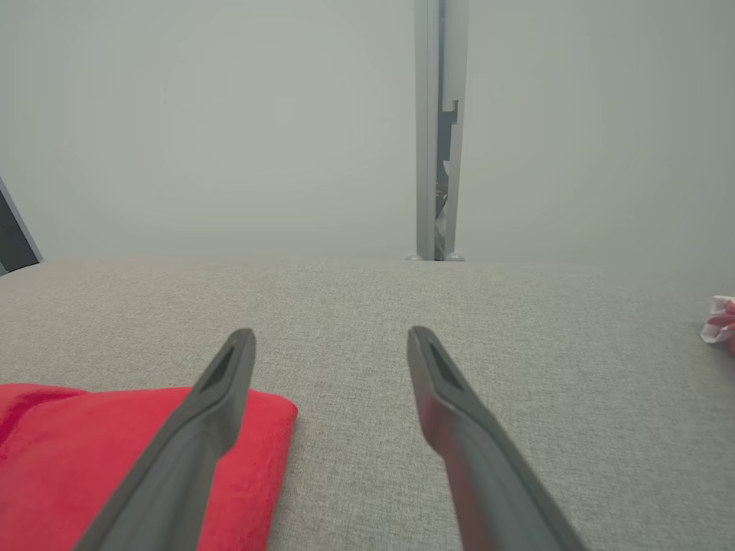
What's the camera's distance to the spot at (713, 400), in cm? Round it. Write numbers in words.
twenty-four centimetres
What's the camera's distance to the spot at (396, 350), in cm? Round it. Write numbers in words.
twenty-nine centimetres
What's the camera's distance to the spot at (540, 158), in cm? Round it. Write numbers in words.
sixty-four centimetres
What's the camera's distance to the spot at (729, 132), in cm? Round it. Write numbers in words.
fifty-six centimetres
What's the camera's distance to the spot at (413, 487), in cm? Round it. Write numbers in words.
twenty centimetres
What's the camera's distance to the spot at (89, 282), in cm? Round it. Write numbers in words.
forty-six centimetres
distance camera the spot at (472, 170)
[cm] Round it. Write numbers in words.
sixty-seven centimetres
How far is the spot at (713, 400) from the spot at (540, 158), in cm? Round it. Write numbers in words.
forty-eight centimetres
